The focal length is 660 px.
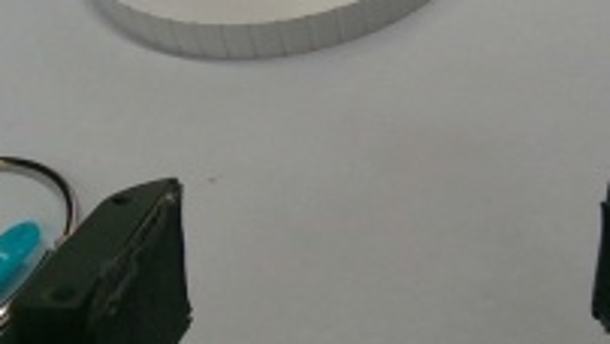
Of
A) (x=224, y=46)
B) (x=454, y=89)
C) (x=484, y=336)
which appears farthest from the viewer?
(x=224, y=46)

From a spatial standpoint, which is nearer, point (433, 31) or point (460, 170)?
point (460, 170)

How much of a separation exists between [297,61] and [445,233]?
86 millimetres

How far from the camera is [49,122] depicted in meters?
0.233

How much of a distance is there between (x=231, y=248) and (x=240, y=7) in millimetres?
92

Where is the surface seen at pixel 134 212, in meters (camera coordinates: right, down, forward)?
(-0.022, 0.005, 0.085)

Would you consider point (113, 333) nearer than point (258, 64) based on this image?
Yes

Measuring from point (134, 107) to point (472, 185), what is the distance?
4.68 inches

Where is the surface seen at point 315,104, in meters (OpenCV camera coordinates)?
(0.004, -0.023, 0.220)

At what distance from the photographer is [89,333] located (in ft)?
0.217

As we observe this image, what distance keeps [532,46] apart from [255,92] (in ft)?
0.316

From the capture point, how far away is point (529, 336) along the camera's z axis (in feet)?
0.531

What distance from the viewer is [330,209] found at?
0.635 ft

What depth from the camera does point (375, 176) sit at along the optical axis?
0.198m

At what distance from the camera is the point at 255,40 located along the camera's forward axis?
0.232 meters

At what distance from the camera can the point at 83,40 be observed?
0.258 m

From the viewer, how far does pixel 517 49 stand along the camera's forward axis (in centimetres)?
22.2

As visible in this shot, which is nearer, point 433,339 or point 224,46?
point 433,339

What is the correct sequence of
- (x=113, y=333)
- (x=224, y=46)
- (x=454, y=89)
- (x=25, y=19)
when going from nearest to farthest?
1. (x=113, y=333)
2. (x=454, y=89)
3. (x=224, y=46)
4. (x=25, y=19)

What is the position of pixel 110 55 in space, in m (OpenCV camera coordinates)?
(-0.073, -0.044, 0.250)

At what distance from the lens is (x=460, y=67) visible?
0.221 metres

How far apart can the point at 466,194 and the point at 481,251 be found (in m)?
0.020

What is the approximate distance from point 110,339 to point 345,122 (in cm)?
15.2
